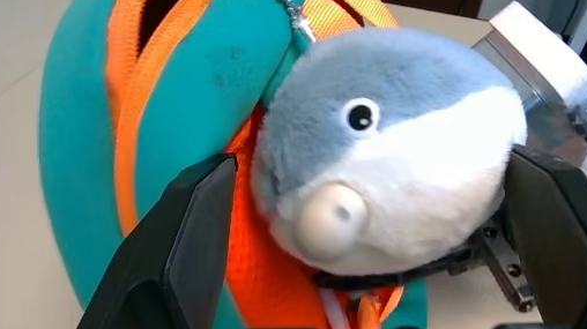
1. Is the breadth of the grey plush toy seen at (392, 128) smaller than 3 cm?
No
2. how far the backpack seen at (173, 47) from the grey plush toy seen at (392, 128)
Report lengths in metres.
0.070 m
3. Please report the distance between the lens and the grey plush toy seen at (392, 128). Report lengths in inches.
4.5 in
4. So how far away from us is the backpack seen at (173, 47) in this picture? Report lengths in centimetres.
13.5 cm
